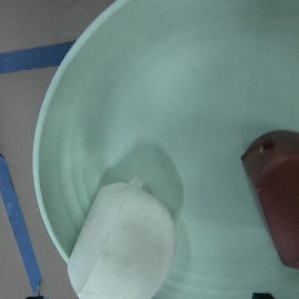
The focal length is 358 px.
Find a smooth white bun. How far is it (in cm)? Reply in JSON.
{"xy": [123, 251], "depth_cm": 16.6}
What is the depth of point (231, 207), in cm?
19.6
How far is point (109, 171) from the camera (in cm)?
19.4
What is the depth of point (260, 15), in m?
0.148
